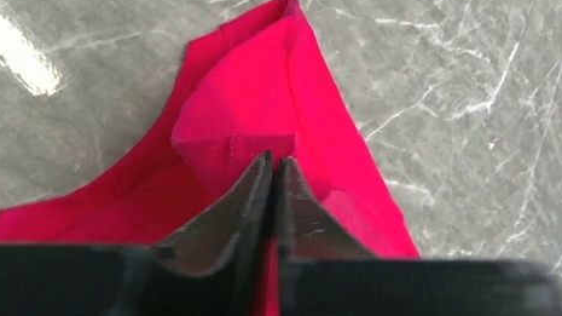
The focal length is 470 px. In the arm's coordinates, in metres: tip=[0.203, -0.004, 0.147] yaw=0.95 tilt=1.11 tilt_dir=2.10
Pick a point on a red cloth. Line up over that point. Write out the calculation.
Red cloth: at (185, 155)
Going straight down, the gripper lands at: (125, 156)
Offset right in the image ≈ 0.015 m
Offset up in the image ≈ 0.001 m
Image right, in the arm's axes = (cos(yaw), sin(yaw)) = (cos(0.95), sin(0.95)) = (0.582, 0.813)
Image up, in the arm's axes = (-sin(yaw), cos(yaw)) = (-0.813, 0.582)
Move = offset right × image right + offset up × image up = 0.015 × (0.582, 0.813) + 0.001 × (-0.813, 0.582) = (0.008, 0.013) m
New position = tip + move = (0.203, -0.004) + (0.008, 0.013) = (0.211, 0.009) m
Distance to move = √(0.008² + 0.013²) = 0.015 m
Lined up before the move (within 0.02 m)? 0.015 < 0.02, so yes
